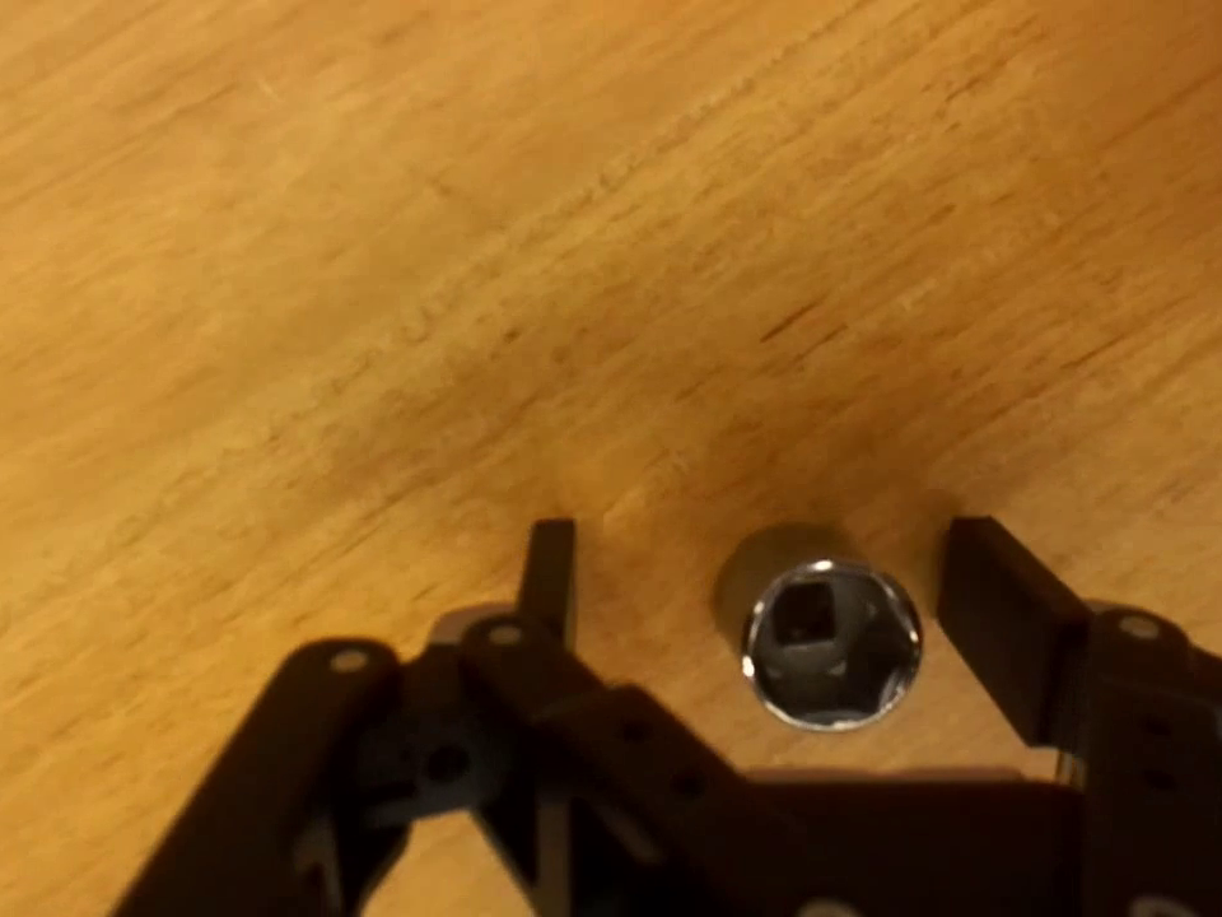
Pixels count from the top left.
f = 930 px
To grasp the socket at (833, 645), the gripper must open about 3.4 centimeters.
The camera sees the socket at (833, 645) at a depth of 14.6 centimeters.
